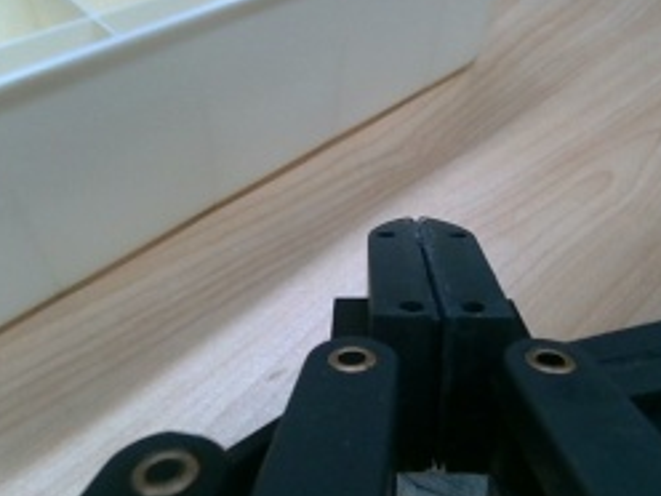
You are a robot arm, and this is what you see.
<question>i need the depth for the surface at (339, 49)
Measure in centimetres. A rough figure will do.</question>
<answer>20 cm</answer>
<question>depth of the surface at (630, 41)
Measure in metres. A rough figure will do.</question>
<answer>0.31 m</answer>
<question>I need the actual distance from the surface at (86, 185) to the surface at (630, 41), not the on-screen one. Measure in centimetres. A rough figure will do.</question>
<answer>29 cm</answer>
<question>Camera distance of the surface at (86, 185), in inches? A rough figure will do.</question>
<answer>6 in</answer>
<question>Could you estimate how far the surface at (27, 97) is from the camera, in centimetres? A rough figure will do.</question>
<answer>13 cm</answer>
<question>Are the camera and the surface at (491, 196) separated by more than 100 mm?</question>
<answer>yes</answer>
